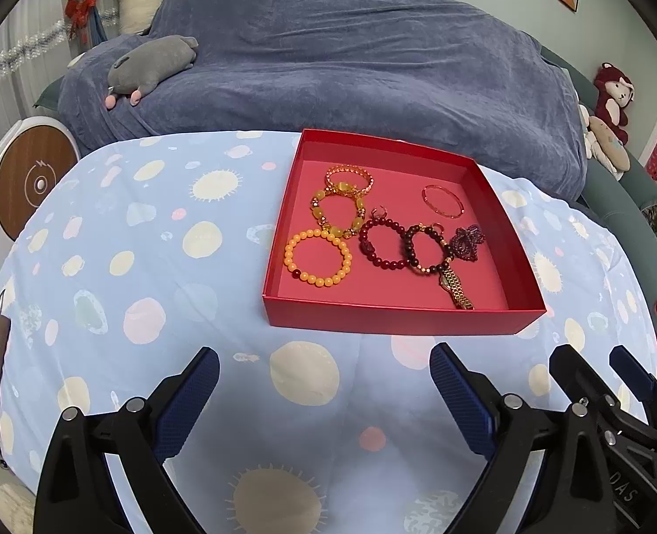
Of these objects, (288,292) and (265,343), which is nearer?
(265,343)

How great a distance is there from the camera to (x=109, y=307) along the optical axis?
19.7cm

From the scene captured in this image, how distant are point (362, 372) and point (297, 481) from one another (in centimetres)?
9.6

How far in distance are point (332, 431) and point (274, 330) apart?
0.297ft

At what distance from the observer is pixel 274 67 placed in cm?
81.6

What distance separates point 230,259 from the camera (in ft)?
0.80

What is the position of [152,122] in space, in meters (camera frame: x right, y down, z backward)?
(-0.596, -0.495, -0.682)

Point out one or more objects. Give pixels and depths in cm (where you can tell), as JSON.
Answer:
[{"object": "grey plush", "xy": [150, 65]}, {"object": "thin red bangle", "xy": [444, 200]}, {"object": "gold watch", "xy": [456, 287], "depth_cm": 23.9}, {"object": "blue cover", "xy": [344, 63], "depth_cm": 83.7}, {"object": "shallow red box", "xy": [392, 320], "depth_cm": 18.8}]

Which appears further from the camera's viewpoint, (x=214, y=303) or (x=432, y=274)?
(x=432, y=274)

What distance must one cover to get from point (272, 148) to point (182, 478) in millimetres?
407

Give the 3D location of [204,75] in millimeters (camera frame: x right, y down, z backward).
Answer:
(-456, -713, -738)

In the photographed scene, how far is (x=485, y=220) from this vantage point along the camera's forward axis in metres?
0.29

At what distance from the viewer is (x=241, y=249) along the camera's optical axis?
25.2 cm

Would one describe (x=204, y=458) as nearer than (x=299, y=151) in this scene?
Yes

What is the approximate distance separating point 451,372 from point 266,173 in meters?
0.31

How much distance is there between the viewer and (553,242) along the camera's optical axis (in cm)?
31.5

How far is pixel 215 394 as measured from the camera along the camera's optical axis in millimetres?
171

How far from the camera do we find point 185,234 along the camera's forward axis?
0.26m
